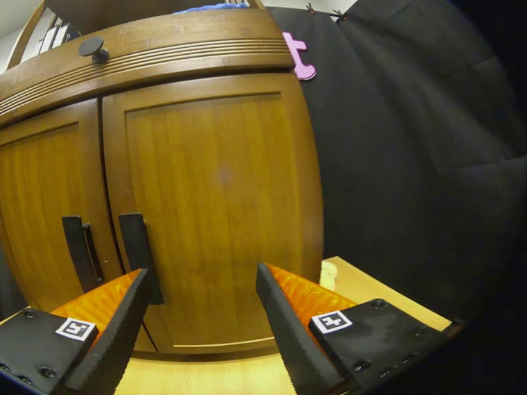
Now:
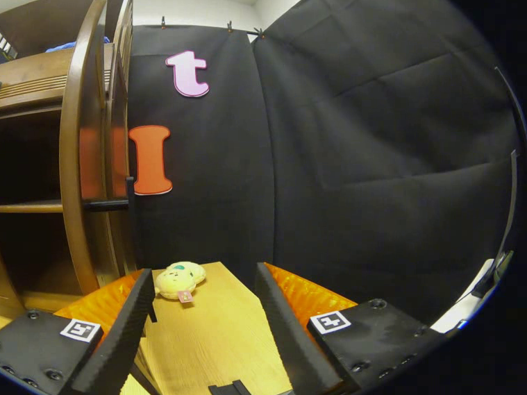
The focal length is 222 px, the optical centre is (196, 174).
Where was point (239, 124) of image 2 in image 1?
[352, 109]
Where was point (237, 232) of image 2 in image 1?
[357, 225]
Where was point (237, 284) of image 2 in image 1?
[371, 282]
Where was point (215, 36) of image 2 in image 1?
[301, 17]
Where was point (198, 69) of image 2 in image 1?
[300, 51]
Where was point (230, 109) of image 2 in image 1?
[340, 92]
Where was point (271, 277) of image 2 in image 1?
on the gripper
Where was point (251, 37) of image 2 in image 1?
[333, 19]
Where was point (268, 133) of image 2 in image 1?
[378, 118]
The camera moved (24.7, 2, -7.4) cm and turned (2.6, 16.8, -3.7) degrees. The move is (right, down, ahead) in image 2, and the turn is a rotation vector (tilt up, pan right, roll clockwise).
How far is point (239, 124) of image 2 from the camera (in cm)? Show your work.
In image 1: (352, 109)
Lens distortion: too large to triangulate
Depth ≈ 101.2 cm
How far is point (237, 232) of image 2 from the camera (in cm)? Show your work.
In image 1: (357, 225)
Lens distortion: too large to triangulate
Depth ≈ 100.0 cm
